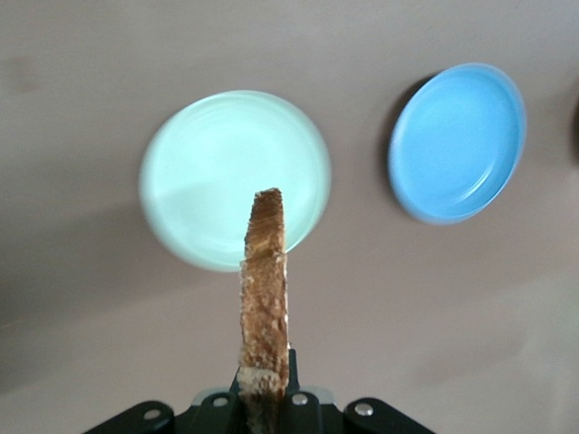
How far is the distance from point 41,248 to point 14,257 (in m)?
0.03

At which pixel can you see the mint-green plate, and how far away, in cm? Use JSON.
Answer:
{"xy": [234, 179], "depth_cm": 44.0}

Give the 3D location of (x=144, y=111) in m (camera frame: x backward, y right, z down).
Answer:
(-0.400, -0.150, -0.109)

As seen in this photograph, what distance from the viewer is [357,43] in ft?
1.44

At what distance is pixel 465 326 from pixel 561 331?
0.23 meters

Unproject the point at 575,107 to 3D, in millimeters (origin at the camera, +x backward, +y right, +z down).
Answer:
(-549, 415, -160)

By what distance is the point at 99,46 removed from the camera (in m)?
0.37

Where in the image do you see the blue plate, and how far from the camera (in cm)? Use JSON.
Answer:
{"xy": [457, 142], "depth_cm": 50.5}

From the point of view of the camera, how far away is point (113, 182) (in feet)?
1.35

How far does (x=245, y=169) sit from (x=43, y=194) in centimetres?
21.1

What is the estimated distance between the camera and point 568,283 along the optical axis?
2.172 feet

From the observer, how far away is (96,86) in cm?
38.2

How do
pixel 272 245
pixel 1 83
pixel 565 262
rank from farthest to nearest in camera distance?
1. pixel 565 262
2. pixel 1 83
3. pixel 272 245

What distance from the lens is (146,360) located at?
484mm

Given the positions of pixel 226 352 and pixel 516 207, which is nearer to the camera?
pixel 226 352

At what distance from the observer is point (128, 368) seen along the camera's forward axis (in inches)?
18.95

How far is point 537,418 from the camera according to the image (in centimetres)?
76.4

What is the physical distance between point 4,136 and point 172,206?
0.17 meters

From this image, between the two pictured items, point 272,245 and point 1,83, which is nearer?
point 272,245
